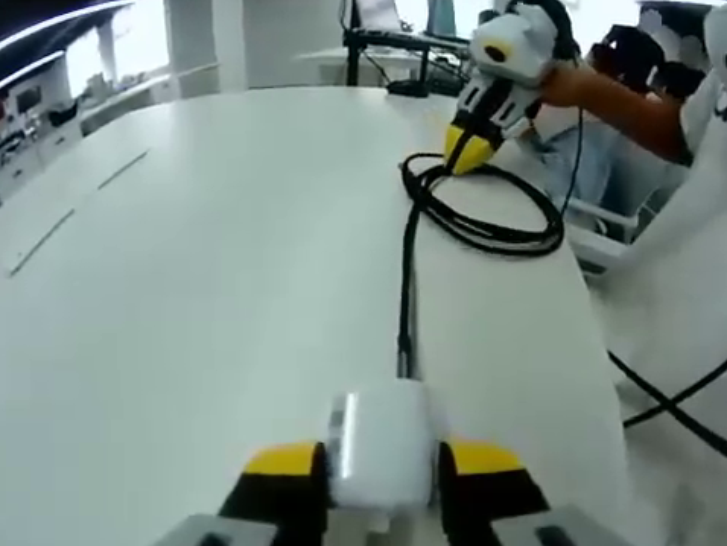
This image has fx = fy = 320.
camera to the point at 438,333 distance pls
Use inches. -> 6.5 in from the camera.
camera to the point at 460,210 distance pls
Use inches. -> 10.2 in from the camera.
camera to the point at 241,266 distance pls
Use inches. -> 8.1 in from the camera.
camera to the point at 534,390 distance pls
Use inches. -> 5.4 in from the camera.
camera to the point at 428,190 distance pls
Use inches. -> 10.4 in from the camera.
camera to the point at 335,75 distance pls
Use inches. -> 77.4 in from the camera.
